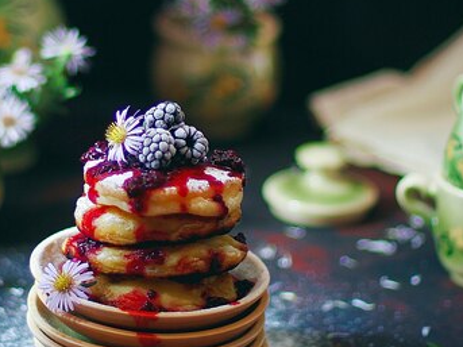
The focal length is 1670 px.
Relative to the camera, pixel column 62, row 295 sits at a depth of 35.4 in.
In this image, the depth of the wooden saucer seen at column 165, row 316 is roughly 35.0 in.
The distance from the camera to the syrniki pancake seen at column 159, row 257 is 35.3 in.
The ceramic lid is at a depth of 46.4 in.
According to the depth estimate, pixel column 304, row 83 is 56.8 in from the camera.
